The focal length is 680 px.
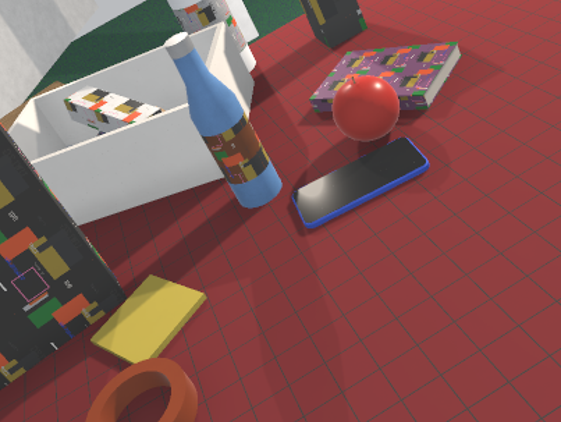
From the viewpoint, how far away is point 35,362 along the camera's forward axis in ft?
2.624

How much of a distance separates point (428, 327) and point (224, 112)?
1.093ft

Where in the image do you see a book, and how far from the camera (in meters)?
(397, 67), 0.929 meters

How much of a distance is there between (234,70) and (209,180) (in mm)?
207

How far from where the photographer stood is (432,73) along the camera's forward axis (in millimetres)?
880

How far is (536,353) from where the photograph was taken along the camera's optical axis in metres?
0.549

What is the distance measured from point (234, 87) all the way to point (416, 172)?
37.1 centimetres

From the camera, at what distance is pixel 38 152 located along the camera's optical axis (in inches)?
45.00

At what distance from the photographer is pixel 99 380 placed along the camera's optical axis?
28.96 inches

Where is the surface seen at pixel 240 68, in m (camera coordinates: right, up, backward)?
(-0.065, 0.229, -1.083)

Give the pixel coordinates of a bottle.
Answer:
(224, 127)

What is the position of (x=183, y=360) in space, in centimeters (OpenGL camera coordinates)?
(-9.9, -14.9, -70.7)

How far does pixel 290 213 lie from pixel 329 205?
0.056 metres

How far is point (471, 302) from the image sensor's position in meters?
0.610

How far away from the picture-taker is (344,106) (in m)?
0.820

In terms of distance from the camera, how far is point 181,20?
1.116m

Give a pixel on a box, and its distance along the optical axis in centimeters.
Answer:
(106, 109), 100.3 centimeters
